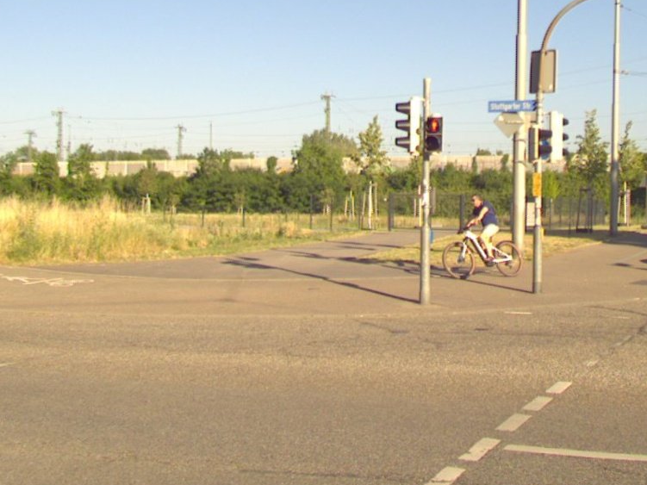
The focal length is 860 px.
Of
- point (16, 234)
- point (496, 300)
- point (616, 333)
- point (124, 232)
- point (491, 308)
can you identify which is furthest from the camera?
point (124, 232)

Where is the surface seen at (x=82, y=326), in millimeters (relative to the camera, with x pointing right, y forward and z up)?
(-3100, 11346, -1036)

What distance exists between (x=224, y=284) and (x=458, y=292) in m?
4.39

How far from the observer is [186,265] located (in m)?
20.3

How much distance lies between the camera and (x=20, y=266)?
19540 mm

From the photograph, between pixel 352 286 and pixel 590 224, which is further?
pixel 590 224

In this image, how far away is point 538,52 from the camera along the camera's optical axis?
49.3 ft

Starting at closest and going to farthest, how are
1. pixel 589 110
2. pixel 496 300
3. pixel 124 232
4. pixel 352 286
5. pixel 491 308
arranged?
1. pixel 491 308
2. pixel 496 300
3. pixel 352 286
4. pixel 124 232
5. pixel 589 110

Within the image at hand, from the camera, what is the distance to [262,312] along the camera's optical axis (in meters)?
12.9

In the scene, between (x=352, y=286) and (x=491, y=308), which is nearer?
(x=491, y=308)

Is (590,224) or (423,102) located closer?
(423,102)

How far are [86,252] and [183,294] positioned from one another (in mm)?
7113

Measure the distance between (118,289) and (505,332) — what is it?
8037 mm

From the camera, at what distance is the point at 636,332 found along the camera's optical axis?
1052 centimetres

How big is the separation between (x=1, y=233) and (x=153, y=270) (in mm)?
4659

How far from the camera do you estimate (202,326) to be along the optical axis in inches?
444

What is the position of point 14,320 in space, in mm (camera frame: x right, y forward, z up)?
(-4190, 11994, -1024)

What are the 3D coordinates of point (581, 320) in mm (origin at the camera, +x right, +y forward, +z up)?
(3516, 11654, -1028)

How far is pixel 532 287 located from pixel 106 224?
13.1 m

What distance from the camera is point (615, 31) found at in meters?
34.7

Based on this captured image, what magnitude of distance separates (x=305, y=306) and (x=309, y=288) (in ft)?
7.02

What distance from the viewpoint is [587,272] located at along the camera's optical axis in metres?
19.2

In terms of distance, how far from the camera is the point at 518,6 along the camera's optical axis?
21.5 meters
